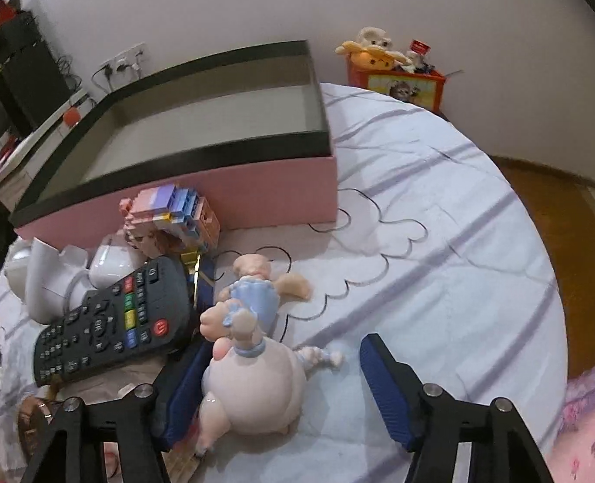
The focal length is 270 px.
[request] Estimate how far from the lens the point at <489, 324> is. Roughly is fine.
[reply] 0.11 meters
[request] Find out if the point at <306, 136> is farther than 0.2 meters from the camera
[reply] no
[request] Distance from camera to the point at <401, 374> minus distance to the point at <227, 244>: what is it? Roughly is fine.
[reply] -0.08 meters
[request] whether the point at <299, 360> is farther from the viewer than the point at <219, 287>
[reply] no
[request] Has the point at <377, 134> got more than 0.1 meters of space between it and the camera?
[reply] yes
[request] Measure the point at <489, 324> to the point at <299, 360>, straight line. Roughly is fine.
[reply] 0.10 meters
